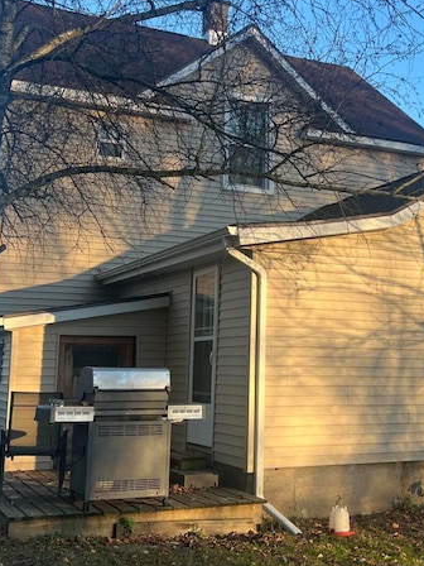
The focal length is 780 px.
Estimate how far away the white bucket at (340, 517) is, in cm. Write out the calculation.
Endpoints: (337, 502), (342, 536)
True size: about 38.1 cm
Size in the image = sqrt((342 - 337)^2 + (536 - 502)^2) = 34 px
Distance from the camera = focal length * true size / size in the image = 780 * 38.1 / 34 = 874.1 cm
